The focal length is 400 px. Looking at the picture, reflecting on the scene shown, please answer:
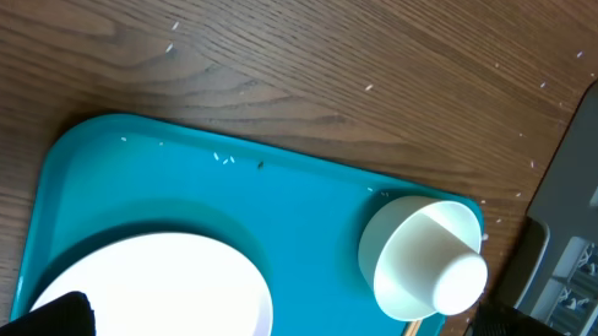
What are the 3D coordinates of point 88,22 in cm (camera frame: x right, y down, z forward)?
(-12.8, -8.9, 23.7)

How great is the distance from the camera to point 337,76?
1.043ft

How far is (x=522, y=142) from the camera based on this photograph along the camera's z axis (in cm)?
43.0

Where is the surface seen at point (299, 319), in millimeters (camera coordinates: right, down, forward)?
(0, 144, 375)

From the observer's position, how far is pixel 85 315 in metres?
0.091

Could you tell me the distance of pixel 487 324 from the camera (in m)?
0.090

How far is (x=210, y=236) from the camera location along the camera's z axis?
0.311 metres

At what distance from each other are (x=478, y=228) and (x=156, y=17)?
0.316m

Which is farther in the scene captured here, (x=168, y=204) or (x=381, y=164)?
(x=381, y=164)

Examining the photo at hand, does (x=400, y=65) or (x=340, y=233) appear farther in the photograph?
(x=340, y=233)

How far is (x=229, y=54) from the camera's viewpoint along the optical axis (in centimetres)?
27.8

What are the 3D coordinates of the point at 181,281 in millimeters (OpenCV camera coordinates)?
(-90, 87, 302)

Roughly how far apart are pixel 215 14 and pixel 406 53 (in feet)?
0.534

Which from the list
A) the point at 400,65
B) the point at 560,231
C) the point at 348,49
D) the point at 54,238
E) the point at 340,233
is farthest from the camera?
the point at 560,231

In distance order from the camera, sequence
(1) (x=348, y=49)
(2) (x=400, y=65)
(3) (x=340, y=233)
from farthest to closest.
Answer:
(3) (x=340, y=233), (2) (x=400, y=65), (1) (x=348, y=49)

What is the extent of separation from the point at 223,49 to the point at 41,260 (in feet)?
0.619

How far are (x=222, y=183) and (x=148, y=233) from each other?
6.5cm

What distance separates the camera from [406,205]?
356 millimetres

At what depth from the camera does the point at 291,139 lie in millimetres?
318

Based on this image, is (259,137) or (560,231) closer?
(259,137)

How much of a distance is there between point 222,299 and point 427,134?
234 mm

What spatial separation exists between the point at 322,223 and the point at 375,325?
5.85 inches

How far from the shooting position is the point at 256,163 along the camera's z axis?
309 mm
